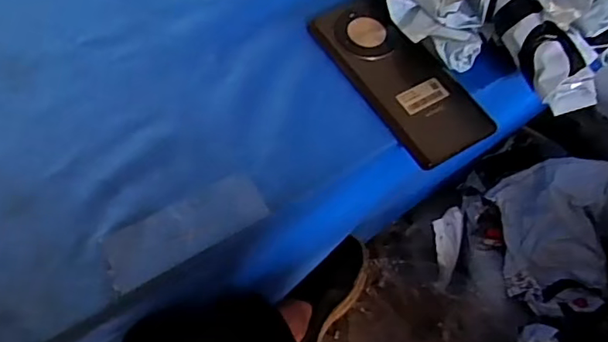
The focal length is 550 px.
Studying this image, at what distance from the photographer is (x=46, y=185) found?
0.387m

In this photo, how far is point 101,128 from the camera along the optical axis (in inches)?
16.30

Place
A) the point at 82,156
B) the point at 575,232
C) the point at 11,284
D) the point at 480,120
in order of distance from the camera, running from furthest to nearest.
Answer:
the point at 575,232 → the point at 480,120 → the point at 82,156 → the point at 11,284

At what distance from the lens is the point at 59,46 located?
0.446 m

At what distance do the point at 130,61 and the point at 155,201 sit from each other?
13.1 centimetres

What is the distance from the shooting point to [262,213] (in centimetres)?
39.0

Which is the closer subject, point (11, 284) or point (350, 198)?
point (11, 284)

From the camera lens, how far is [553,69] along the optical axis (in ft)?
1.346

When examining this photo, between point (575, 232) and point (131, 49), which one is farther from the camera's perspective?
point (575, 232)

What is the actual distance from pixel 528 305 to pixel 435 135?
56.2 cm

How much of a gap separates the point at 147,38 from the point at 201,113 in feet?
0.290

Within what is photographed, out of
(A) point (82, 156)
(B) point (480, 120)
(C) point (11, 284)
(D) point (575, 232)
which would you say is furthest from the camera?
(D) point (575, 232)

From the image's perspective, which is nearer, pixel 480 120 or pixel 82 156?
pixel 82 156

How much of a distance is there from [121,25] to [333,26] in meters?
0.180

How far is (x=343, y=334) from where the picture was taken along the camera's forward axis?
980 mm

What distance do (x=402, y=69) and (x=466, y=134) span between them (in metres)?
0.076

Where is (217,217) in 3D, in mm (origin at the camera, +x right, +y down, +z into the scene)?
(-60, 32, 381)

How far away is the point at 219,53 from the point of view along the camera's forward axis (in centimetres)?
45.6

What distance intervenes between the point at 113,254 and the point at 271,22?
233 millimetres

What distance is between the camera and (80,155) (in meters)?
0.402

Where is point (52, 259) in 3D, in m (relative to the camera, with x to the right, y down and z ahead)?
(-0.167, 0.059, 0.359)

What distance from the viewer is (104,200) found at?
0.384 metres

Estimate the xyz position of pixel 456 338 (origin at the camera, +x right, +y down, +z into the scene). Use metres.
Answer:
(0.259, 0.287, 0.952)
